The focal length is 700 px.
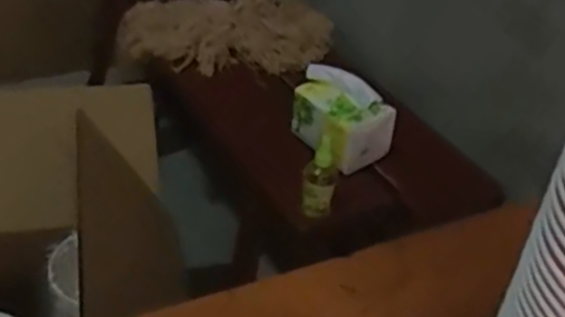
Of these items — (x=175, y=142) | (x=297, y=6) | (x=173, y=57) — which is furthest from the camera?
(x=175, y=142)

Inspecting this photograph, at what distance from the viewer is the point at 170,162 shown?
170.1 cm

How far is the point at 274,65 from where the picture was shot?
1.236 metres

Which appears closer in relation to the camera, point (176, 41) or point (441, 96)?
point (176, 41)

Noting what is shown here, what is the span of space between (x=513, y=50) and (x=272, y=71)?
0.701m

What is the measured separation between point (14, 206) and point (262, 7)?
2.025ft

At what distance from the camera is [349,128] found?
100.4 cm

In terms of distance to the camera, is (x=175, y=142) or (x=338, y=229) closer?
(x=338, y=229)

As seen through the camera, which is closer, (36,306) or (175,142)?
(36,306)

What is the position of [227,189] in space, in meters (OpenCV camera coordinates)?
(-0.119, 0.067, 1.519)

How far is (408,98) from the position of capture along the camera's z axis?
170.0 centimetres

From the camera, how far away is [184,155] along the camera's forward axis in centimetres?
169.9

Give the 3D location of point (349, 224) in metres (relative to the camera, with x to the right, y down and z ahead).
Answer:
(0.098, 0.097, 1.032)

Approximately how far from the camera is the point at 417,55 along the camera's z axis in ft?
5.560

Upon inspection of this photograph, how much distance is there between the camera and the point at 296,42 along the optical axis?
1272mm

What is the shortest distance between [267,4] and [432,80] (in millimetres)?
560

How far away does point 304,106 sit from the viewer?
1.049 meters

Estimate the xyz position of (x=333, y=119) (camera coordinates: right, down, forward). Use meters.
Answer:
(0.073, -0.056, 1.010)

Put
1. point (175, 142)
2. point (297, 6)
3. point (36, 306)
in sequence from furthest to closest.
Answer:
point (175, 142)
point (297, 6)
point (36, 306)

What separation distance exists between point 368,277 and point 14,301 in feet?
2.149

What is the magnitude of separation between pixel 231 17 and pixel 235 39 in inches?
1.63

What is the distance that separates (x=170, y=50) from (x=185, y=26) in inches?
2.72

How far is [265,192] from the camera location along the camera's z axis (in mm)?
1492
